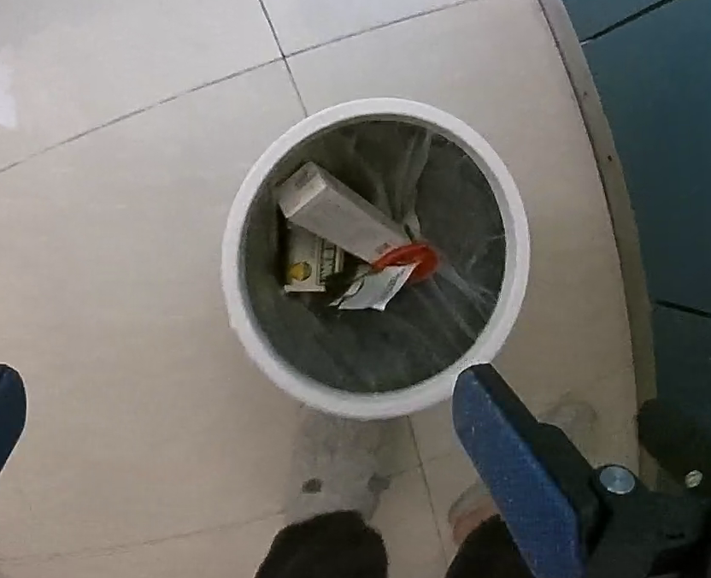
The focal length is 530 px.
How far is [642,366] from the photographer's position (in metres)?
0.702

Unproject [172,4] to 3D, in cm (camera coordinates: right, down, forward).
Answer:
(-22.4, -36.5, 57.3)

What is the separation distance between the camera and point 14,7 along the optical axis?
0.528 metres

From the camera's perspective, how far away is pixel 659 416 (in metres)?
0.239

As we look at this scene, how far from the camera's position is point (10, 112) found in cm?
55.3

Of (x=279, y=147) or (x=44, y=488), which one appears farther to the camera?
(x=44, y=488)

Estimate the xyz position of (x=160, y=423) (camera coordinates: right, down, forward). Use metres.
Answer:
(-0.247, 0.183, 0.642)

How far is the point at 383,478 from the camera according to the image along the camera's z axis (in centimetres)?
70.3

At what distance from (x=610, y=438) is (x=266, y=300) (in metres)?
0.637

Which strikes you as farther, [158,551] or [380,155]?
[158,551]

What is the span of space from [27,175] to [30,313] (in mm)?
184

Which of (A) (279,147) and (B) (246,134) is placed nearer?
(A) (279,147)

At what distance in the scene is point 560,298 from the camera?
72.4 cm

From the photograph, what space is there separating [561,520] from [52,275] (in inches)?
26.13

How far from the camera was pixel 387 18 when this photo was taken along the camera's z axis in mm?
627

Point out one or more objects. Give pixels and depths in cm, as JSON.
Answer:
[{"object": "long white box", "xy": [339, 213], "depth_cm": 47.3}, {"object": "white round trash bin", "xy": [249, 311], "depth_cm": 40.2}]

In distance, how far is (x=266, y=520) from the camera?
68.9 centimetres

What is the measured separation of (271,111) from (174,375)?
35.7cm
